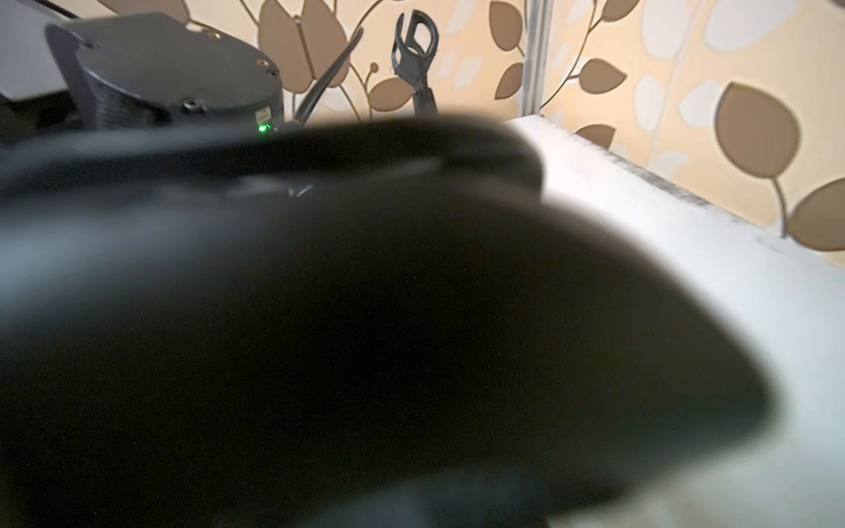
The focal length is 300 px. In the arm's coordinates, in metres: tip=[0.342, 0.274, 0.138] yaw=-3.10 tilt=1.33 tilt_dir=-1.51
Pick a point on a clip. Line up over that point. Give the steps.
Clip: at (415, 51)
Where the gripper would land: (447, 524)
Error right in the image: about -0.012 m
Error up in the image: about 0.277 m
Image right, in the arm's axes = (cos(yaw), sin(yaw)) = (cos(-3.10), sin(-3.10)) = (-0.999, -0.042)
Image up, in the arm's axes = (-sin(yaw), cos(yaw)) = (0.042, -0.999)
Move = error right * image right + error up * image up = -0.012 * (-0.999, -0.042) + 0.277 * (0.042, -0.999) = (0.024, -0.276) m
Target = tip + move = (0.342, 0.274) + (0.024, -0.276) = (0.366, -0.002) m
Length of the move = sqrt(0.024^2 + (-0.276)^2) = 0.277 m
Lined up to begin with (within 0.02 m)? 0.277 >= 0.02, so no
